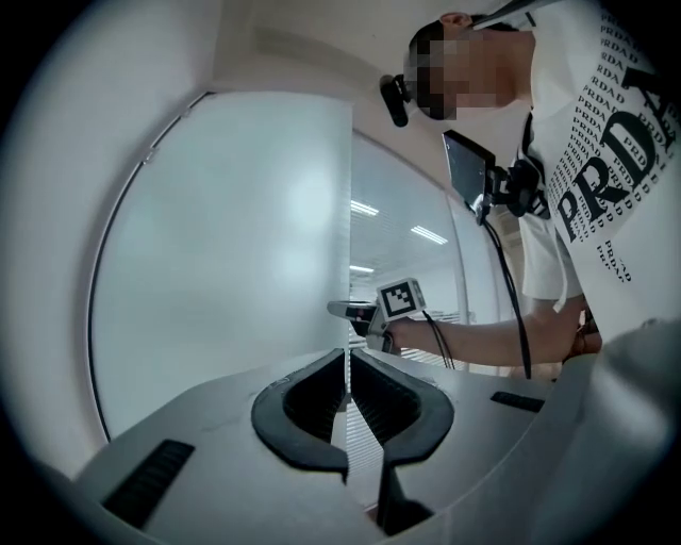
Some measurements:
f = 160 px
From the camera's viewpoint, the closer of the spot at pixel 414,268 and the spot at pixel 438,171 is the spot at pixel 414,268.
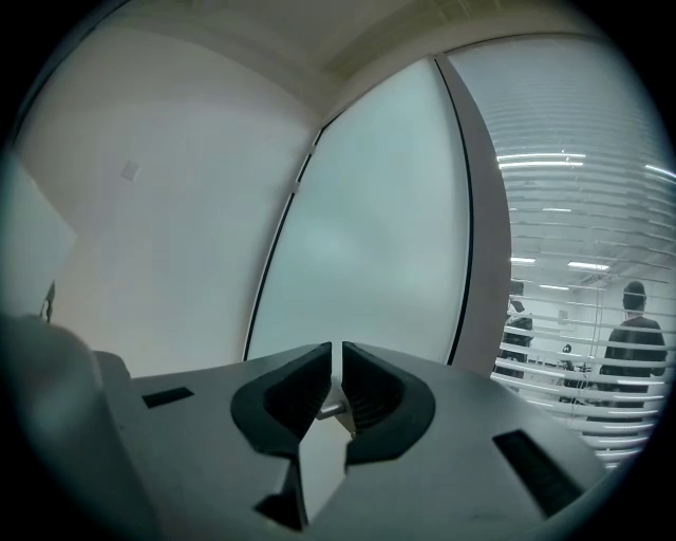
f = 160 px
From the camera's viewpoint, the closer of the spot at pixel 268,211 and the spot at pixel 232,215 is the spot at pixel 232,215.
